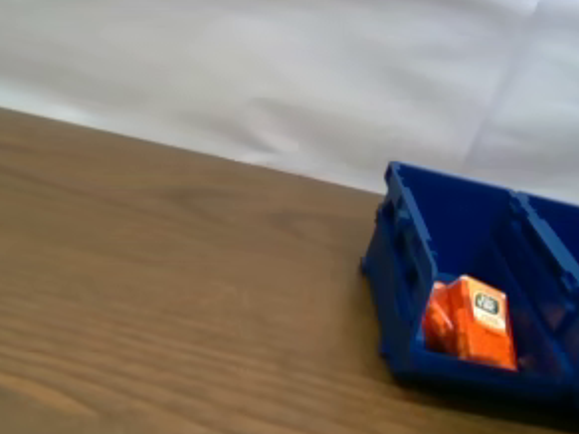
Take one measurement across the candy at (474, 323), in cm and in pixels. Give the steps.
Real size ~ 5.1 cm
Edge pixels: (466, 361), (484, 283)
Size in the image = sqrt((484 - 466)**2 + (361 - 283)**2) = 80 px
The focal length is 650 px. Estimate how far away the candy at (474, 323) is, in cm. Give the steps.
Depth = focal length * real size / size in the image = 650 * 5.1 / 80 = 41.4 cm
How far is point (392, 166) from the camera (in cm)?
45.7
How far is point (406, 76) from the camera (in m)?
0.554
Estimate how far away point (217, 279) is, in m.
0.445
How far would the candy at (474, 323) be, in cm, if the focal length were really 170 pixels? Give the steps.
Depth = focal length * real size / size in the image = 170 * 5.1 / 80 = 10.8 cm
